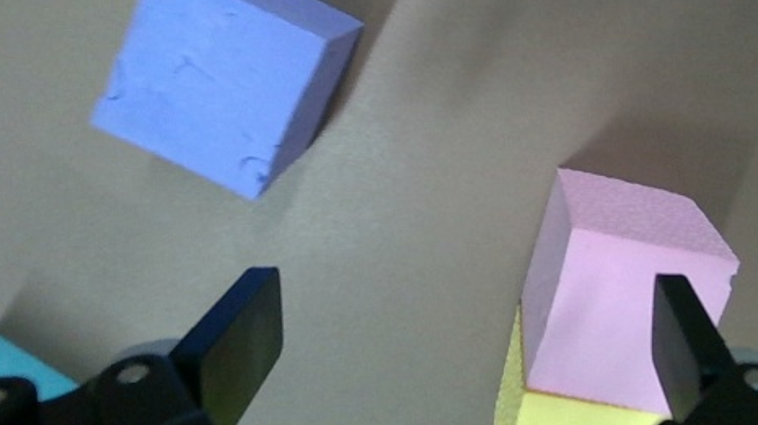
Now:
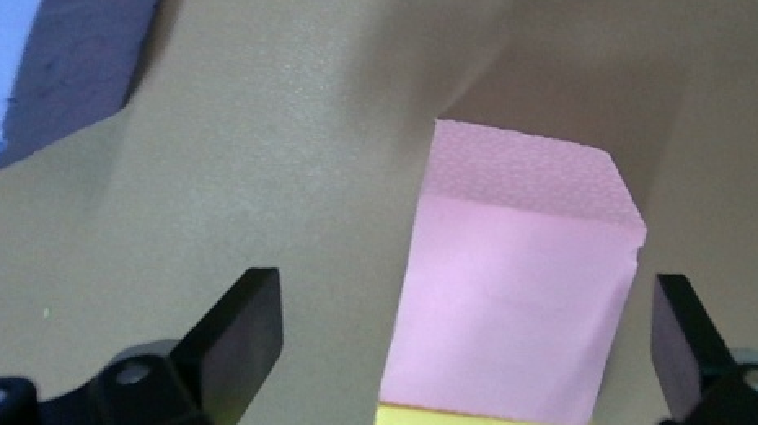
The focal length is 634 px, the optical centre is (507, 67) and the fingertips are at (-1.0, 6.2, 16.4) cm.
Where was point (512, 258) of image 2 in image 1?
[639, 280]
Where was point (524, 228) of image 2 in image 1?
[648, 257]
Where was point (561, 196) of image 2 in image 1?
[671, 233]
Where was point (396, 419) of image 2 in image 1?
[537, 403]
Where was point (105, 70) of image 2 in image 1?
[310, 121]
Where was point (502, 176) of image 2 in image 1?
[624, 216]
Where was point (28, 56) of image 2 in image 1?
[294, 114]
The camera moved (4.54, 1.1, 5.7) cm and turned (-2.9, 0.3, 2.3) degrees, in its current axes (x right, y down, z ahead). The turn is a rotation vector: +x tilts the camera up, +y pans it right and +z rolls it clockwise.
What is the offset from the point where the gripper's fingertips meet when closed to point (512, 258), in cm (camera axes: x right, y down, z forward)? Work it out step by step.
Match in image 1: (639, 280)
Lens distortion: small
Without the rotation = (639, 280) rotated by (2.9, -0.3, -2.3) degrees = (641, 239)
Disparity in x = 641 - 512 = 129 px
Pixels from centre = 641 - 507 = 134 px
Depth = (focal length · move right - pixels from centre · move ahead) / disparity = (634 · 4.54 - 134 · 5.7) / 129 = (2878.36 - 763.8) / 129 = 2114.56 / 129 = 16.4 cm
Right of the camera = (x - centre x) · depth / focal length = (512 - 507) · 16.4 / 634 = 0.1 cm
Down from the camera = (y - centre y) · depth / focal length = (258 - 67) · 16.4 / 634 = 4.9 cm
From the fingertips = (right, down, depth) - fingertips = (0.1, 4.9, 16.4) - (-1.0, 6.2, 16.4) = (1.1, -1.3, 0.0) cm
Would the fingertips close on that exact spot? maybe
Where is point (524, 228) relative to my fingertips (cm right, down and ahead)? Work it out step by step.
Match in image 1: (648, 257)
Lens distortion: small
Without the rotation = (648, 257) rotated by (2.9, -0.3, -2.3) degrees = (649, 217)
Disparity in x = 649 - 524 = 125 px
Pixels from centre = 649 - 507 = 142 px
Depth = (focal length · move right - pixels from centre · move ahead) / disparity = (634 · 4.54 - 142 · 5.7) / 125 = (2878.36 - 809.4) / 125 = 2068.96 / 125 = 16.6 cm
Right of the camera = (x - centre x) · depth / focal length = (524 - 507) · 16.6 / 634 = 0.4 cm
Down from the camera = (y - centre y) · depth / focal length = (228 - 67) · 16.6 / 634 = 4.2 cm
From the fingertips = (right, down, depth) - fingertips = (0.4, 4.2, 16.6) - (-1.0, 6.2, 16.4) = (1.4, -2.0, 0.2) cm
Would the fingertips close on that exact spot? no
